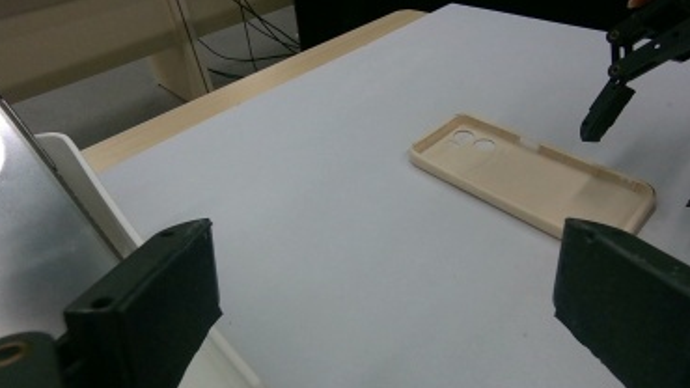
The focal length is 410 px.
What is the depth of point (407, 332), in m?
0.224
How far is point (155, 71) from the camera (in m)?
2.013
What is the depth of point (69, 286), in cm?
21.7
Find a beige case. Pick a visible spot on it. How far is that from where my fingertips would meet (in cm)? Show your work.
Where the fingertips would meet: at (388, 236), depth: about 11.4 cm
Beige case: at (530, 180), depth: about 31.3 cm
Ahead = object depth - fingertip depth = 31.3 - 11.4 = 19.9 cm
Right of the fingertips: about 12.7 cm
Down from the fingertips: about -3.0 cm
Straight-line distance = sqrt(ahead^2 + right^2 + down^2) = sqrt(19.9^2 + 12.7^2 + (-3.0)^2) = 23.8 cm
